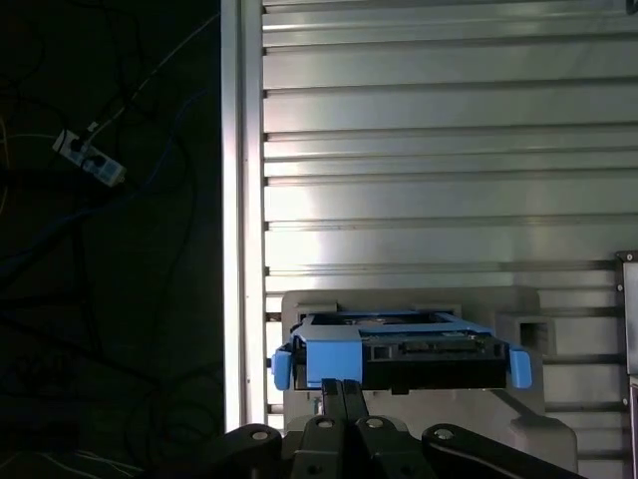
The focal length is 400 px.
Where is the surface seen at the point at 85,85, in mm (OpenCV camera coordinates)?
(-739, -504, 1232)

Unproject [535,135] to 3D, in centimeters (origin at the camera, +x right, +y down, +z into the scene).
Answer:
(19.0, -9.6, 34.3)

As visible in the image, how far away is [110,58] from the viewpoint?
48.66 inches

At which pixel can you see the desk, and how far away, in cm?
(399, 149), 34.7 cm

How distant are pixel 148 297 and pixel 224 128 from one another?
98.8 centimetres

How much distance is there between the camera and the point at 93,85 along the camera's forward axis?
123.2 centimetres

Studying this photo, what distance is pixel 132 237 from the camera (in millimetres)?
1208

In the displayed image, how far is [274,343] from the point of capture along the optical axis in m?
0.344

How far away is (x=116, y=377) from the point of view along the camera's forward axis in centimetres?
119.3

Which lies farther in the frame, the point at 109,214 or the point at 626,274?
the point at 109,214

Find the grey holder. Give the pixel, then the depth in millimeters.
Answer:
(528, 329), 312 millimeters

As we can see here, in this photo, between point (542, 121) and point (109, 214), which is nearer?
point (542, 121)

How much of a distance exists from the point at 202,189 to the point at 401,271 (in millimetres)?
985

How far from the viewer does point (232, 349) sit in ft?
1.131

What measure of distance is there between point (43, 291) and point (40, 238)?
0.167 meters

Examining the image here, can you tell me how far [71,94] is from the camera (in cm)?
123.2

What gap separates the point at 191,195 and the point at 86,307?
0.475 m

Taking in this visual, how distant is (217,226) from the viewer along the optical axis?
120.1 cm
